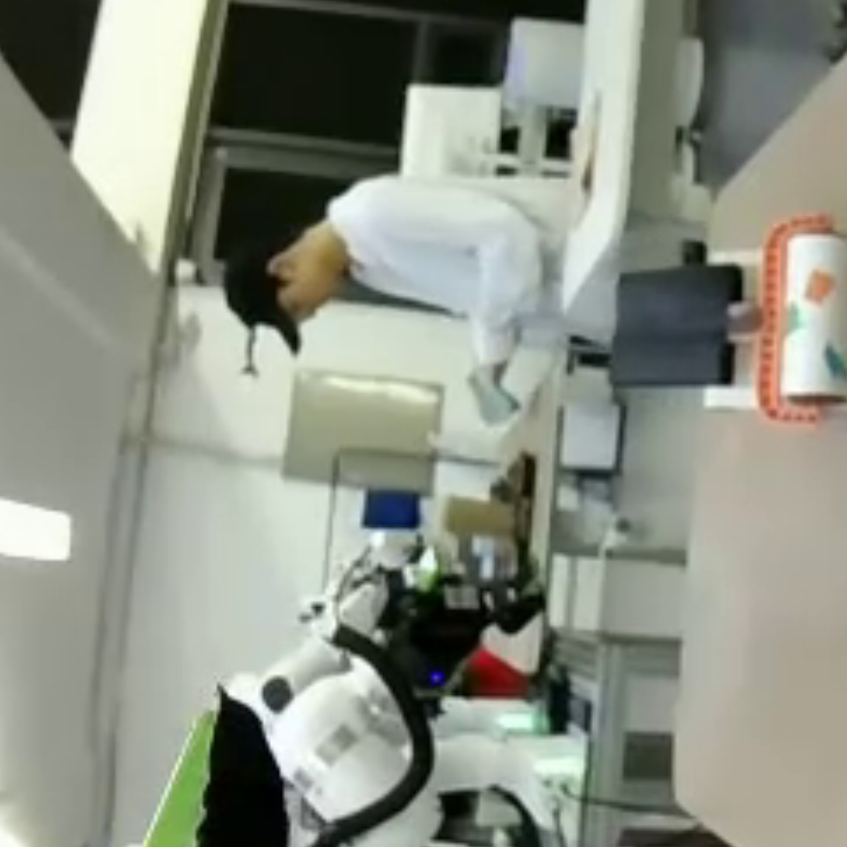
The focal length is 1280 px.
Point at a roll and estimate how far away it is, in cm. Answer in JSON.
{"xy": [817, 264], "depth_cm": 78.3}
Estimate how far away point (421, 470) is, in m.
5.942
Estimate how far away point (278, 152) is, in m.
6.522
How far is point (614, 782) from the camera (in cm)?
234.6
